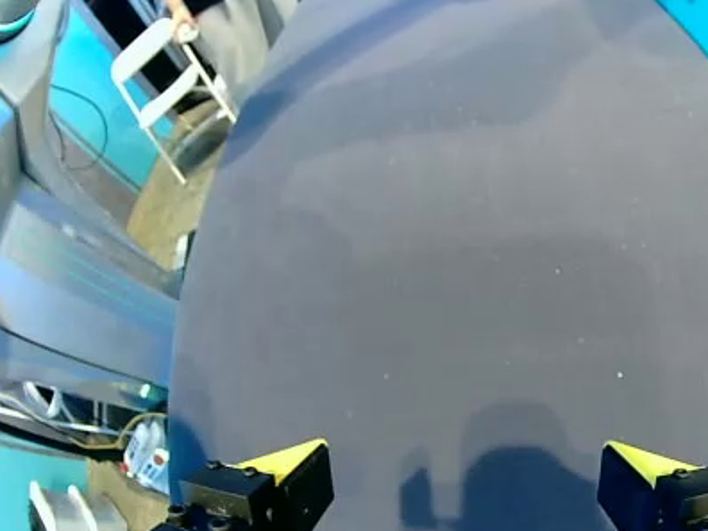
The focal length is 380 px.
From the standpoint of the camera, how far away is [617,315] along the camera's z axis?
0.673ft

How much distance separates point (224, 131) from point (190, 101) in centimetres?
55.8

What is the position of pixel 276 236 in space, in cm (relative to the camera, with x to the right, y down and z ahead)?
(-7.6, -2.8, 35.8)

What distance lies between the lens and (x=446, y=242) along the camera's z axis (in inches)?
11.09

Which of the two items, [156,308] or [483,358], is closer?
[483,358]

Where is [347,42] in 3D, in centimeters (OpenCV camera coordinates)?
(-3.3, -33.2, 49.6)

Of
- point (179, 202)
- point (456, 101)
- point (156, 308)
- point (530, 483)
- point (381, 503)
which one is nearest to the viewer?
point (530, 483)

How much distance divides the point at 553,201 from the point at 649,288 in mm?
102

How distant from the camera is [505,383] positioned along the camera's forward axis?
0.721 ft

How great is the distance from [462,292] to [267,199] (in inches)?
9.12

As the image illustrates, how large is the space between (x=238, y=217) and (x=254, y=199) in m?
0.025

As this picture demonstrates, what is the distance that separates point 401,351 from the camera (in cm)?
25.9

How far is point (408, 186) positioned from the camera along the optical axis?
32.1 centimetres

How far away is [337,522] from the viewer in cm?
22.4

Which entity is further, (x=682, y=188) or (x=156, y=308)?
(x=156, y=308)

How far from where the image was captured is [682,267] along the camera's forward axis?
19.6cm

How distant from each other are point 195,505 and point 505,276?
0.238 metres

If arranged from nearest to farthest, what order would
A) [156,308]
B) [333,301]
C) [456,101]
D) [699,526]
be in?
[699,526], [333,301], [456,101], [156,308]

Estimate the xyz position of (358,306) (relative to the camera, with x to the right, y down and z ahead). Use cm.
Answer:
(0.3, 3.1, 28.9)

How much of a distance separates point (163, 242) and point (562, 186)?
6.462ft

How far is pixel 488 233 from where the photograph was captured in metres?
0.271

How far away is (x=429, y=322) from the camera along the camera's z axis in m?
0.259

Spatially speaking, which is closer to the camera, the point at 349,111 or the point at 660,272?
the point at 660,272
